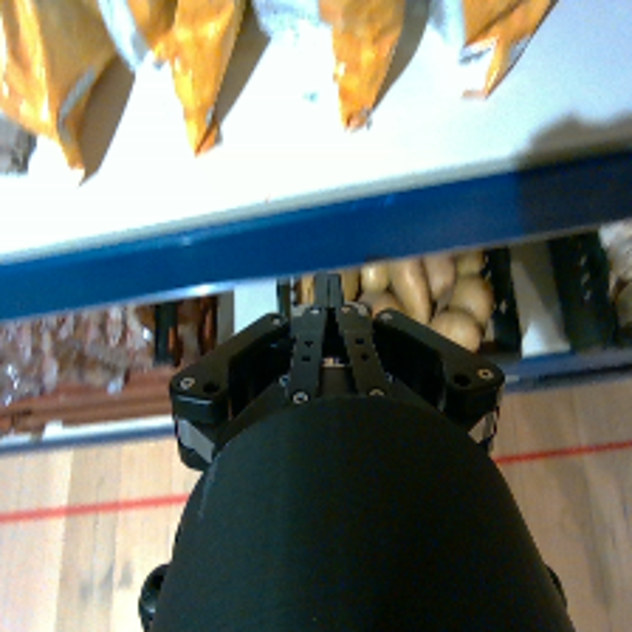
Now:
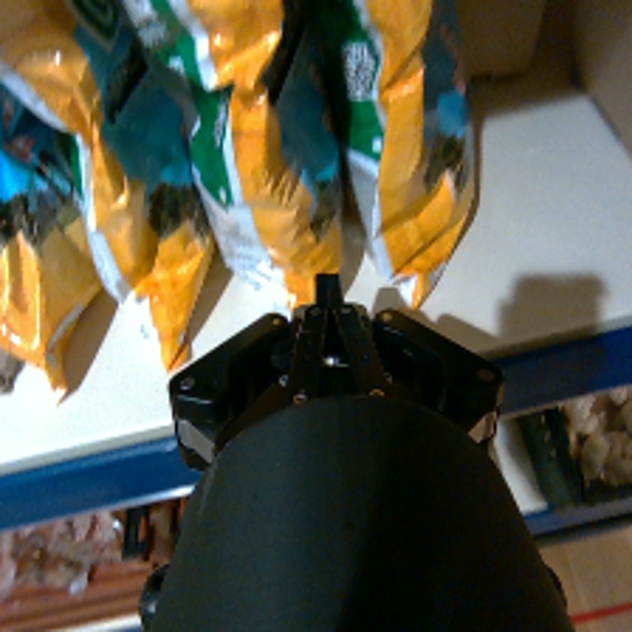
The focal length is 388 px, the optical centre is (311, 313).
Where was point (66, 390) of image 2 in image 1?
[84, 172]
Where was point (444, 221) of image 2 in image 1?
out of view
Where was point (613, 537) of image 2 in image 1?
[623, 384]
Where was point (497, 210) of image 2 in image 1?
out of view
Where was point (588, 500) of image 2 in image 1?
[619, 342]
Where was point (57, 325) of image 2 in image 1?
[66, 94]
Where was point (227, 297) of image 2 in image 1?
[260, 72]
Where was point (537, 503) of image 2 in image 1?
[558, 345]
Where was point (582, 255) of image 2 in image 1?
out of view
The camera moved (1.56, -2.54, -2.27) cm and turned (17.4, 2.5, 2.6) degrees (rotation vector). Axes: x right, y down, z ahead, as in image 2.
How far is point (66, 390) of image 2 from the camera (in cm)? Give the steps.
Same point in image 1: (84, 172)
Lens distortion: too large to triangulate
Estimated depth ≈ 26.2 cm
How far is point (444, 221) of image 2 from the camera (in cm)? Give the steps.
Same point in image 1: out of view, so can't triangulate
Estimated depth ≈ 25.0 cm
